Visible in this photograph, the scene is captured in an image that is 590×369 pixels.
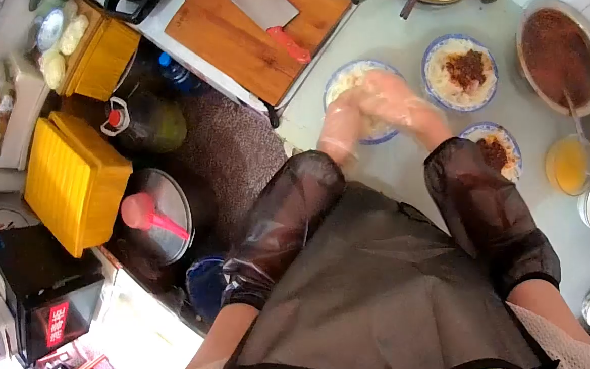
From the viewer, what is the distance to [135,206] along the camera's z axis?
3.887 feet

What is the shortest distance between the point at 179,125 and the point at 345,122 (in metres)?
1.180

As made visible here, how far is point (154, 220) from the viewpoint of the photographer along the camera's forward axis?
1.196 m

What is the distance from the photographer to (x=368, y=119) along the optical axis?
0.454 m

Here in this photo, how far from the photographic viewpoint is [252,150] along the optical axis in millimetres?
1429

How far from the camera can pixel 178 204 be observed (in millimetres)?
1183

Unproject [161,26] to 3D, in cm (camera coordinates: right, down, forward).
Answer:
(-37.1, -39.2, 68.4)

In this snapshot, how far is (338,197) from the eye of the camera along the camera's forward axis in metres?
0.438

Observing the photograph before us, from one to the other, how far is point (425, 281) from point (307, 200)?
0.652ft

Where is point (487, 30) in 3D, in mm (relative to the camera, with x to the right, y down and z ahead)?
(443, -358, 557)

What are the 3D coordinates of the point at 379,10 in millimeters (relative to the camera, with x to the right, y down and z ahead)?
(186, -407, 624)

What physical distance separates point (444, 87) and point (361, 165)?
233 millimetres

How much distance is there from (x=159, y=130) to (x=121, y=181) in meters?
0.362

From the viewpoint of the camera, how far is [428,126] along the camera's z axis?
0.397 m

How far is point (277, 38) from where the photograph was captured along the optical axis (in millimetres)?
615

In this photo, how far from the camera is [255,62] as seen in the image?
63.7 cm

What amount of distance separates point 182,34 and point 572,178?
1.008m
